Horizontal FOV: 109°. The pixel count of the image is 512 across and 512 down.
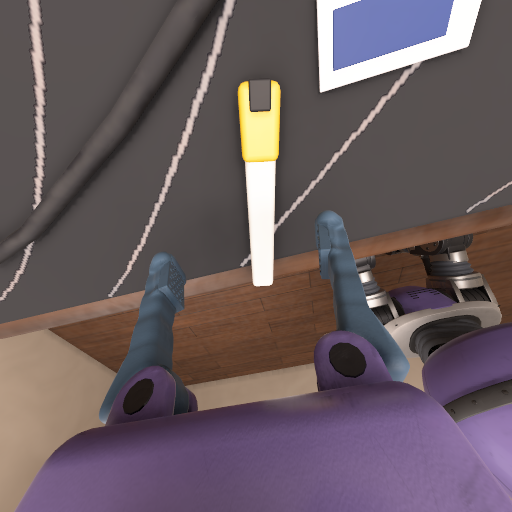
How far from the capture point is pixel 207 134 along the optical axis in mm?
160

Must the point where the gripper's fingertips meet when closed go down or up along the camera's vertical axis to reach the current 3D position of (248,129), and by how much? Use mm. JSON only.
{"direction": "up", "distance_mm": 93}

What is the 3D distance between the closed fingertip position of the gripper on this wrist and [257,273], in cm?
10.2

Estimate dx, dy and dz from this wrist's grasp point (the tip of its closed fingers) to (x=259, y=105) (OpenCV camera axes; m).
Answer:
(0.010, -0.104, -0.002)

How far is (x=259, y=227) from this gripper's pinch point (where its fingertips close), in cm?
6.7

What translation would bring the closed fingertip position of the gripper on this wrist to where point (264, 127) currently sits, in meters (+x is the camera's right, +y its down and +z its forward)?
(0.015, -0.095, 0.008)

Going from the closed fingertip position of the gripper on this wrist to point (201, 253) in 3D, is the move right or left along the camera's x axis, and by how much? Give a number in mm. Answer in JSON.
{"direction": "left", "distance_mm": 61}

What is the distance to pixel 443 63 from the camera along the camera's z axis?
14.3 cm

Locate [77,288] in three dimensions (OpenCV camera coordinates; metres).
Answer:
(-0.245, 0.045, 0.250)

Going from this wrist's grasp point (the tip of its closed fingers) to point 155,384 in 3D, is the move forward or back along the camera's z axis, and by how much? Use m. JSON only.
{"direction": "back", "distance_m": 0.077}

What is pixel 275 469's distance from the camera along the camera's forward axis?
30 mm

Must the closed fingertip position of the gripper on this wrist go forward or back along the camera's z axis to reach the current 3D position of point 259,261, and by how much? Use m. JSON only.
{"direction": "forward", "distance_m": 0.087}

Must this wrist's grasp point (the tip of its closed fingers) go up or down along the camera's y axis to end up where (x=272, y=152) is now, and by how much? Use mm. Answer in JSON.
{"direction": "up", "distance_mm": 81}

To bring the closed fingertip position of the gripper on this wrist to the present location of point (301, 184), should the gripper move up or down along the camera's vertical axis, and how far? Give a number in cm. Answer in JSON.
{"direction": "up", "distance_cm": 6.8}

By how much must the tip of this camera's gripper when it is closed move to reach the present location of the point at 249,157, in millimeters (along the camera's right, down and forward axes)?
(2, -77, 20)

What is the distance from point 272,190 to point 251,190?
2.0cm

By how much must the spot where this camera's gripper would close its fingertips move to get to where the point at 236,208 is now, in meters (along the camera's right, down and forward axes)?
(-0.013, -0.046, 0.064)

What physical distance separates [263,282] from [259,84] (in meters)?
0.193

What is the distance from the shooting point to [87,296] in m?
0.260
